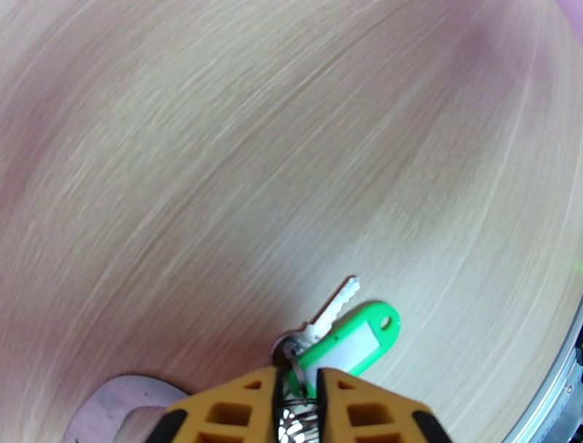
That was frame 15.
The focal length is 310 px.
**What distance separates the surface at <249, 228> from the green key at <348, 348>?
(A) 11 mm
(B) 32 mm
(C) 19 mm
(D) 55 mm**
(D)

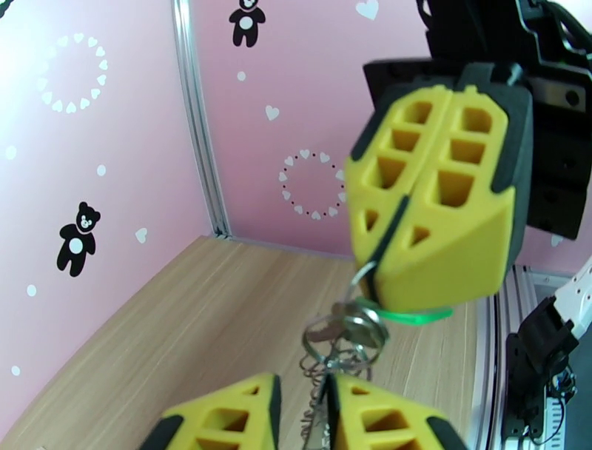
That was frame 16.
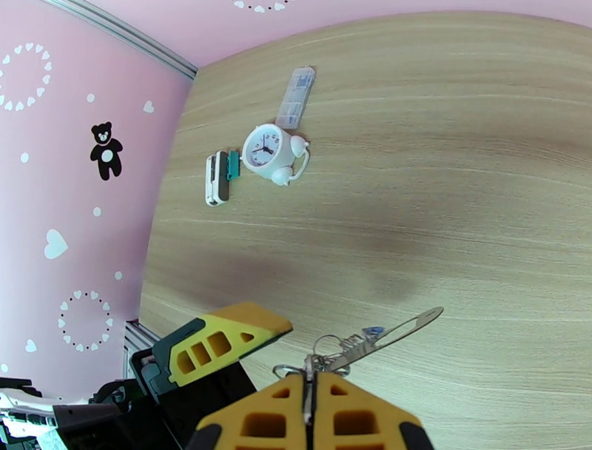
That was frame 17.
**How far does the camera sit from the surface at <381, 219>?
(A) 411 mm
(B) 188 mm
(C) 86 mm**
(A)

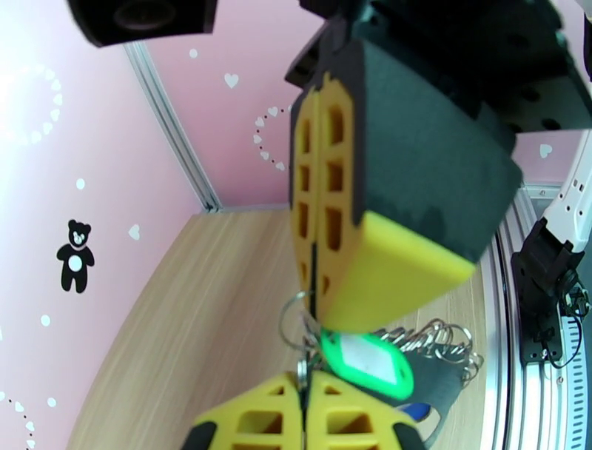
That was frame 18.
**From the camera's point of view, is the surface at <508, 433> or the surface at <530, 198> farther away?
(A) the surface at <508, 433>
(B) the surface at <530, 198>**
(B)

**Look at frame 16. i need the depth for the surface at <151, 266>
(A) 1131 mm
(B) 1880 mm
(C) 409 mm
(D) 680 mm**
(D)

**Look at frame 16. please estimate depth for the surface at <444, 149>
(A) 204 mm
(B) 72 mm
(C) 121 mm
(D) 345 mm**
(B)

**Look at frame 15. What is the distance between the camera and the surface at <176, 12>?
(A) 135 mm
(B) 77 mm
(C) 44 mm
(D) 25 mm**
(B)

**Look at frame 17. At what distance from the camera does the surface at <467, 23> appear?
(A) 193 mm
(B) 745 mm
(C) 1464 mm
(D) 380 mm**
(D)

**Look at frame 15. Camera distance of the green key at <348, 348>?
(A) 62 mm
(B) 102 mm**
(B)

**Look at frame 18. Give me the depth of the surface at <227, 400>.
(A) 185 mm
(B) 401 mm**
(B)

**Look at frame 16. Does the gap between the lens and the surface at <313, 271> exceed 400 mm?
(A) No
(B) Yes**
(B)

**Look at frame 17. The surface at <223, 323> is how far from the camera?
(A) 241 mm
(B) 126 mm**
(B)

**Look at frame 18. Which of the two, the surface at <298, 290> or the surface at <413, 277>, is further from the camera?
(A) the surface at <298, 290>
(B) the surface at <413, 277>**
(A)

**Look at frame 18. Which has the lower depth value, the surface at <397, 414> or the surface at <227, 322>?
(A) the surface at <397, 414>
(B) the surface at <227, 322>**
(A)

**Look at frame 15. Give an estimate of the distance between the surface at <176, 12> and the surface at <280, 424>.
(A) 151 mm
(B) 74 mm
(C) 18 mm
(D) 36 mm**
(A)

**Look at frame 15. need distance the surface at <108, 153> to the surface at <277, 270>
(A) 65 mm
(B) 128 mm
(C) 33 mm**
(A)

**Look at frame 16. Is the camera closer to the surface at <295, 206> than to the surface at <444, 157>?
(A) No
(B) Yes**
(A)

